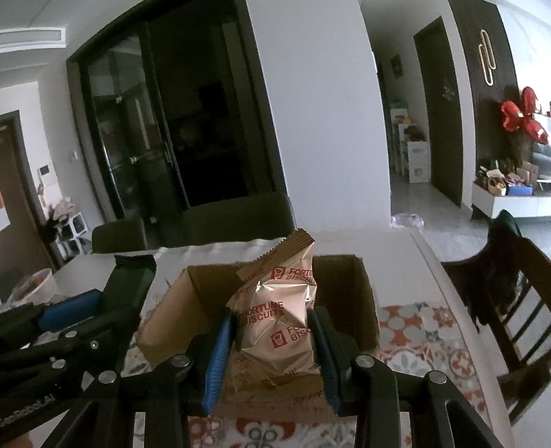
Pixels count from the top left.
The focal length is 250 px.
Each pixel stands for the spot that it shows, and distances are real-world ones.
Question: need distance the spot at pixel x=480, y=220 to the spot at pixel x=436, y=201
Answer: 2.4 ft

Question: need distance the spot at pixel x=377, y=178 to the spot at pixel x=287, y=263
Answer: 4.5 ft

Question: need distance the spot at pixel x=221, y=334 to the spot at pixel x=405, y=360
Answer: 1.0 ft

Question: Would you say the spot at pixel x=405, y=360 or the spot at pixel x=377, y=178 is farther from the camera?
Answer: the spot at pixel x=377, y=178

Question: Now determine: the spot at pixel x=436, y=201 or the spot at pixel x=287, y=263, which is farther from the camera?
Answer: the spot at pixel x=436, y=201

